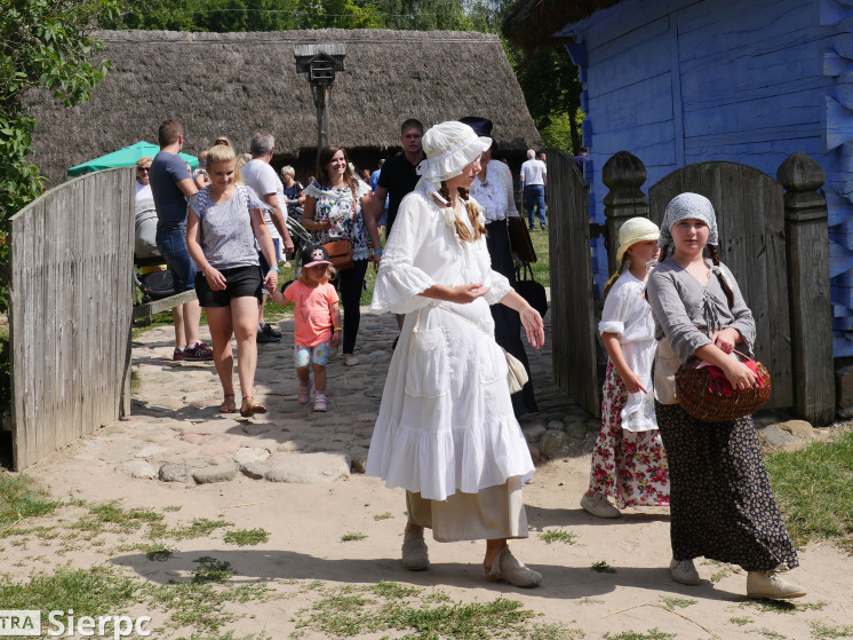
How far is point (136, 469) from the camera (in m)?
5.71
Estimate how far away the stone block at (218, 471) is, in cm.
561.3
